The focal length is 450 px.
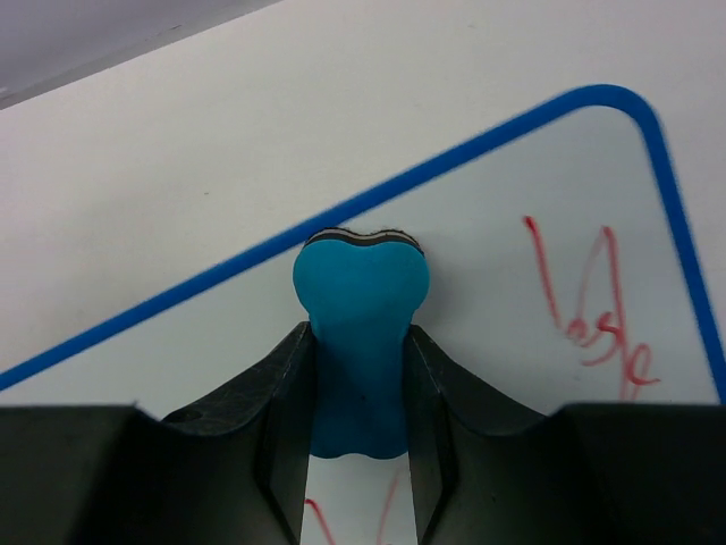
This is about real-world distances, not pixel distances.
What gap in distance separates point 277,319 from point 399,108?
0.172m

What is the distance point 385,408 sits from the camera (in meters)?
0.135

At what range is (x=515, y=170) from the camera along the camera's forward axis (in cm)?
28.0

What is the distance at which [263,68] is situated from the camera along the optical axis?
371 millimetres

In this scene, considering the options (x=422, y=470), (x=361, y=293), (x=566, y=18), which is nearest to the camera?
(x=422, y=470)

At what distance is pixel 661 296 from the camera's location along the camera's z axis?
9.30 inches

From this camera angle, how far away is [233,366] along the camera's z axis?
0.305 m

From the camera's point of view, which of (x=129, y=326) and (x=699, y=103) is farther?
(x=129, y=326)

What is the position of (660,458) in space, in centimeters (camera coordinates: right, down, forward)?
(2.2, 1.4, 3.2)

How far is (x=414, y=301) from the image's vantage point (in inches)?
5.05

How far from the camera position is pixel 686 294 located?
23.3 centimetres

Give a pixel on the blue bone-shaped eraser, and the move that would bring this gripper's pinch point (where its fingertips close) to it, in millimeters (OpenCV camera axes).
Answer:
[362,295], offset (3, -12, -23)

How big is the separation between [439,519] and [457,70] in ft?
0.986

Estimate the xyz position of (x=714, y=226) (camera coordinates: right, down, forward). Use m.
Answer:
(0.190, -0.024, 0.237)

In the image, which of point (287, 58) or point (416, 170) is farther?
point (287, 58)

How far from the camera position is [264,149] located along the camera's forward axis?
1.139 ft

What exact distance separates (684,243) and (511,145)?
0.368 ft

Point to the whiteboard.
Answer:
[509,341]

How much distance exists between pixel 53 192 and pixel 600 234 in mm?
456
